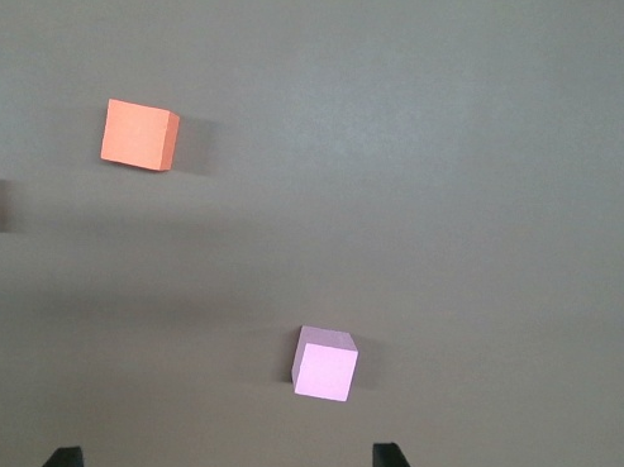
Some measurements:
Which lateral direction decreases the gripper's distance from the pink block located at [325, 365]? right
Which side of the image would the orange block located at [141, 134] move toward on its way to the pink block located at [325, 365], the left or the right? right
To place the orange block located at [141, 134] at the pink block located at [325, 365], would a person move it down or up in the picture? down
